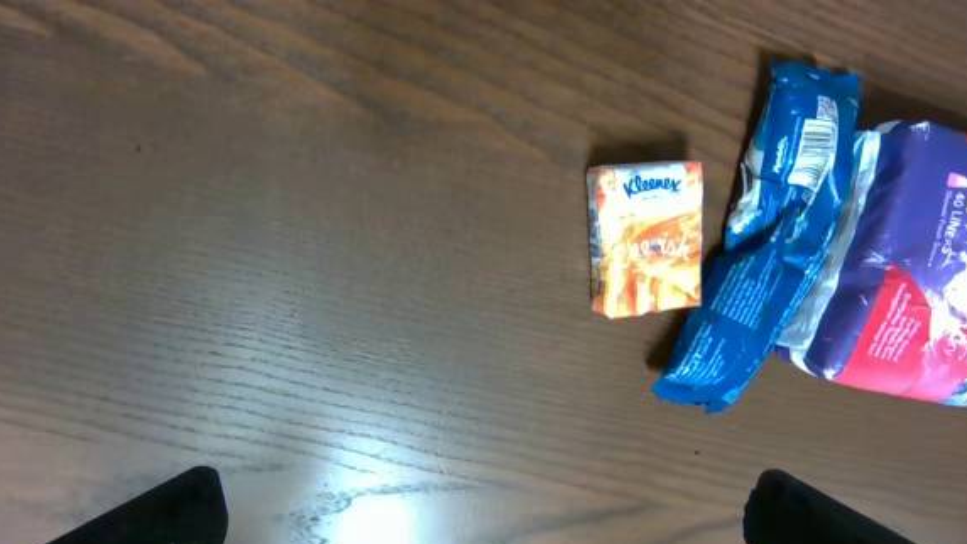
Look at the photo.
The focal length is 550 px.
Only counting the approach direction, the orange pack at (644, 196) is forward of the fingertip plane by 7 in.
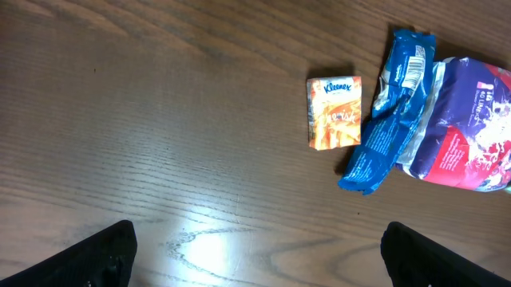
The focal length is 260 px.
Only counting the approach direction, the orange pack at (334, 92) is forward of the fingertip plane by 7 in.
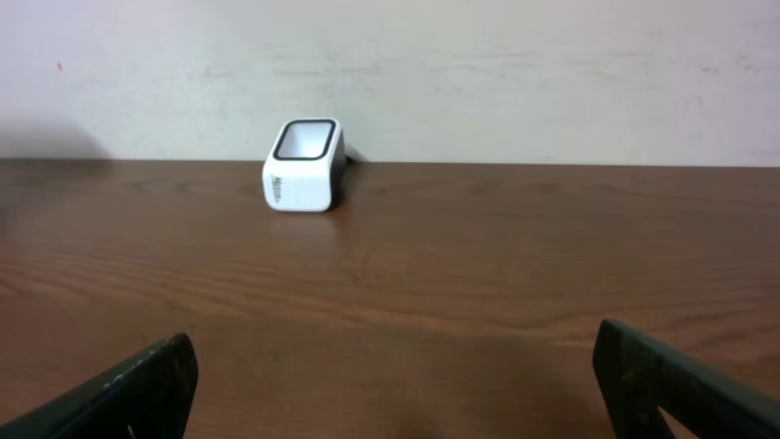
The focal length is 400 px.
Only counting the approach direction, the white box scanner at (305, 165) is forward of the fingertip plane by 15 in.
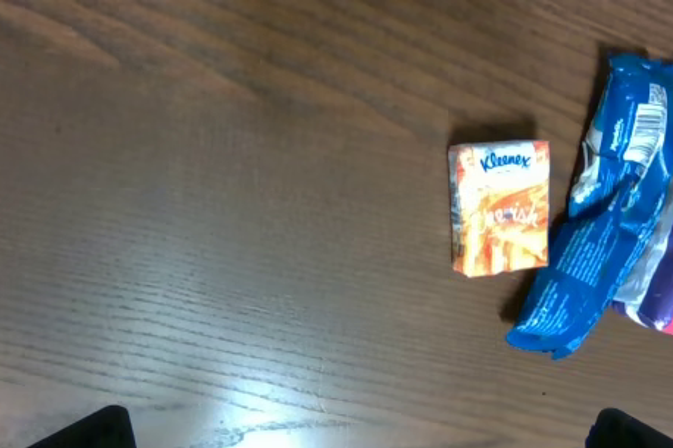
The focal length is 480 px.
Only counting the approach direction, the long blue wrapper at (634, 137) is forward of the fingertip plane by 8 in.
